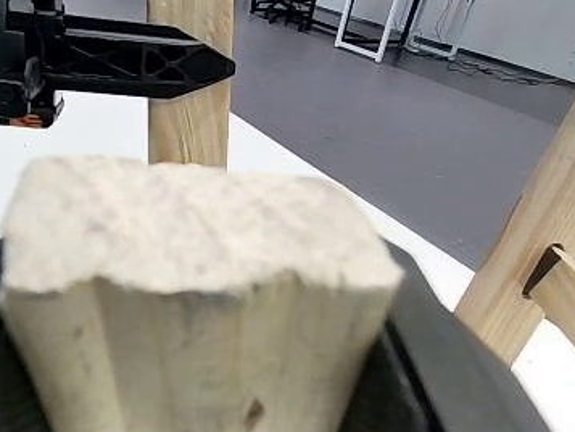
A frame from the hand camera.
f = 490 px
What's the distance from my viewpoint to the point at (556, 305) (inches)?
Answer: 8.9
What's the distance from my viewpoint to the point at (319, 365) (inches)?
Answer: 2.7
What's the distance from my viewpoint to the point at (166, 174) (inches)?
Answer: 2.7
What's the distance from my viewpoint to the point at (358, 368) (inches)?
Answer: 2.7
What's the distance from my viewpoint to the point at (221, 20) (inches)?
Answer: 7.8
